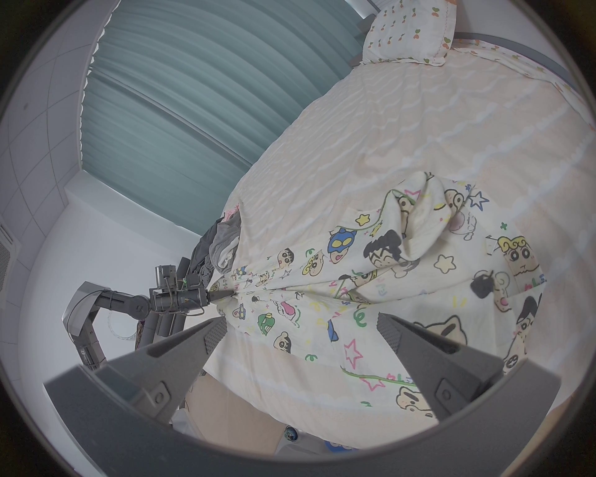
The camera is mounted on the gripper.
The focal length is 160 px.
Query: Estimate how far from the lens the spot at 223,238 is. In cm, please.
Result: around 62.0 centimetres
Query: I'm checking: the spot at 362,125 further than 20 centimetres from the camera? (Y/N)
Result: Y
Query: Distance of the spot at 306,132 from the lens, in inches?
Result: around 26.1 inches
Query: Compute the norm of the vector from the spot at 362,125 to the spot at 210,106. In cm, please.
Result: around 150.0 centimetres
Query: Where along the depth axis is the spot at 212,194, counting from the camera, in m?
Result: around 1.889 metres
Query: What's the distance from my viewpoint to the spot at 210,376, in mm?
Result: around 366 millimetres
